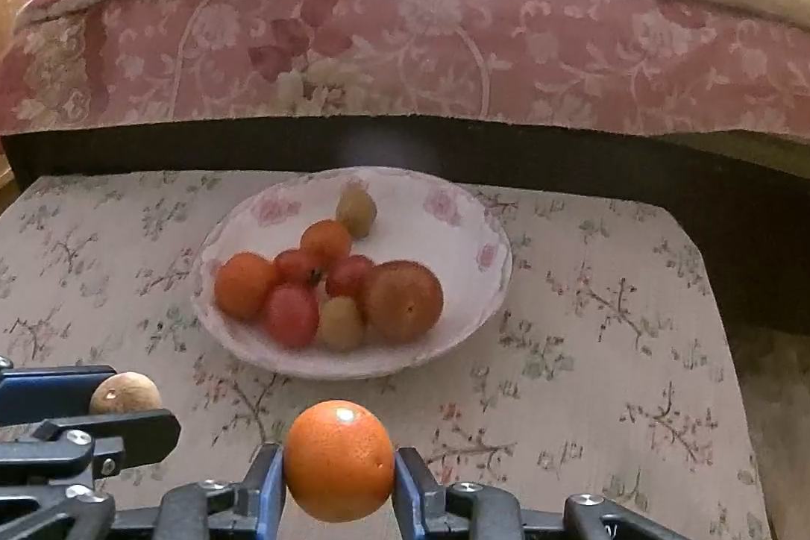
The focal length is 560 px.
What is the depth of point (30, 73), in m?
0.429
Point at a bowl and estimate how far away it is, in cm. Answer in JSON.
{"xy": [483, 276], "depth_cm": 30.3}
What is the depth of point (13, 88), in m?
0.433
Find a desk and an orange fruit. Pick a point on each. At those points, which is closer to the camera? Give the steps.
Desk: at (614, 350), depth ≈ 28.1 cm
Orange fruit: at (339, 460), depth ≈ 13.1 cm
Compare the depths: 13.1 < 28.1
Closer to the camera: orange fruit
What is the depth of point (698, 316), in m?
0.287
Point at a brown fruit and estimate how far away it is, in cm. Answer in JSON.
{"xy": [125, 393], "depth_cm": 17.9}
